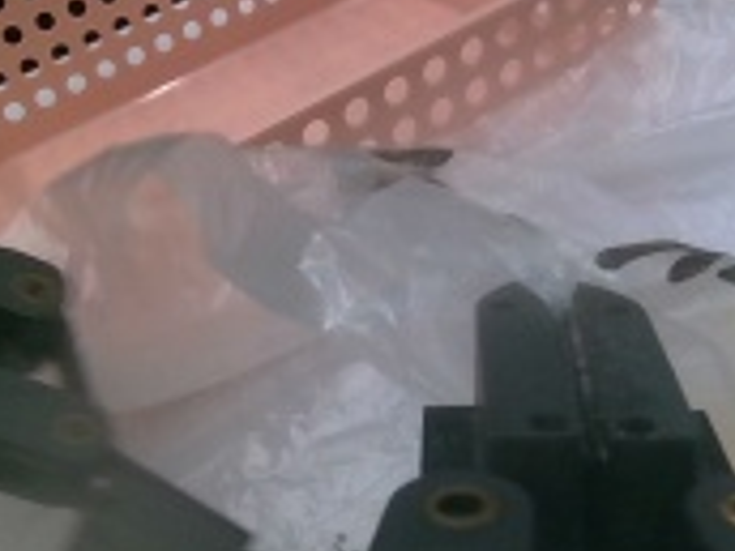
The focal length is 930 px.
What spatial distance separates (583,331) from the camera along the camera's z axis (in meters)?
0.096

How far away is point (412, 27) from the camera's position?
46.2 cm

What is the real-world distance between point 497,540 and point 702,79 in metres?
0.274

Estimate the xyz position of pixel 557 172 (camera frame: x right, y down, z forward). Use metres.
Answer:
(0.063, -0.034, 0.302)

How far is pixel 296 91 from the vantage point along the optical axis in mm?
444

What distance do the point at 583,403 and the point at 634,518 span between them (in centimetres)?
1.1

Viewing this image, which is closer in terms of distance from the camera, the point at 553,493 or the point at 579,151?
the point at 553,493

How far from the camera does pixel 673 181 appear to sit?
0.293 m

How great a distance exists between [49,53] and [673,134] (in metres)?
0.288

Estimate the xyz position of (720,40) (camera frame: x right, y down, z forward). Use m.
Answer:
(0.120, -0.080, 0.307)

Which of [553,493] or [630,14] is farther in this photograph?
[630,14]

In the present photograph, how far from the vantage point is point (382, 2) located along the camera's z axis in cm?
49.0

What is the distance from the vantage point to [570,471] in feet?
0.250

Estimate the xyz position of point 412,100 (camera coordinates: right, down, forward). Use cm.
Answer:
(1.6, -5.6, 30.2)

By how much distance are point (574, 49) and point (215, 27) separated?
21.4cm

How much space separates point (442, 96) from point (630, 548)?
24.6 cm

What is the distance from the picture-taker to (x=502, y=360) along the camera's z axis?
90 mm

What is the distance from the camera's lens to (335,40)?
0.472 m

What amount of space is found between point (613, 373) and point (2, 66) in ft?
1.328

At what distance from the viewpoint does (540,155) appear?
0.308 meters
